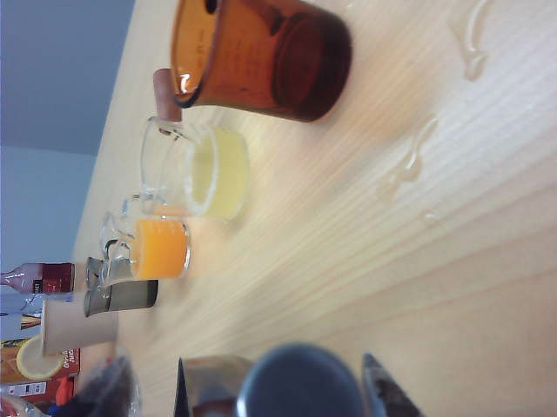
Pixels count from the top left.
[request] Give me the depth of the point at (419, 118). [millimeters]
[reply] around 136 mm
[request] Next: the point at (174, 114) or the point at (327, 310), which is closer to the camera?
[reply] the point at (327, 310)
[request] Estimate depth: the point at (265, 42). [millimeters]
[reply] around 144 mm
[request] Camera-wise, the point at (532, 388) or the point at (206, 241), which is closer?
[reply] the point at (532, 388)
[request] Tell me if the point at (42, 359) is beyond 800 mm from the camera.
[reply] no
